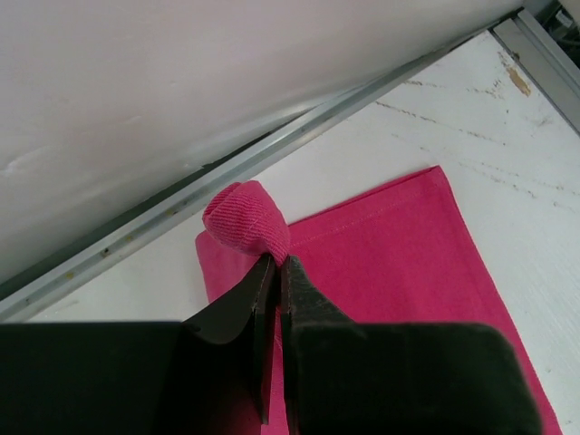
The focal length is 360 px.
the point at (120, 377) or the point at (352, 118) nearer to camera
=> the point at (120, 377)
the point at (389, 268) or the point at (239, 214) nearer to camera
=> the point at (239, 214)
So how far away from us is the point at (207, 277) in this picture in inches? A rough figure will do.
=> 12 inches
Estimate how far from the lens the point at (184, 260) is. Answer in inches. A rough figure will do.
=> 12 inches
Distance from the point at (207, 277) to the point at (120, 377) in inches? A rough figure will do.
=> 11 inches
